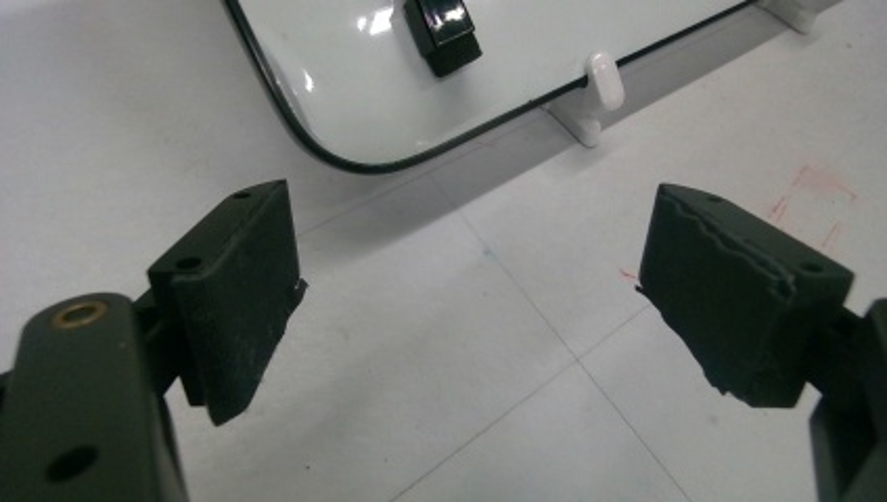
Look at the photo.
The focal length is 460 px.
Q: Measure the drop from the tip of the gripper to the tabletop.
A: ~5.7 centimeters.
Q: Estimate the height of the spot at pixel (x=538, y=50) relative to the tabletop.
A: ~4.2 centimeters.
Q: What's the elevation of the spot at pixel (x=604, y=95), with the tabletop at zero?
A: ~3.0 centimeters.
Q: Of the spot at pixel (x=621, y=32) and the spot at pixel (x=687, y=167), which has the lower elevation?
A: The spot at pixel (x=687, y=167).
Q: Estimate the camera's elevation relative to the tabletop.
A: ~14.8 centimeters.
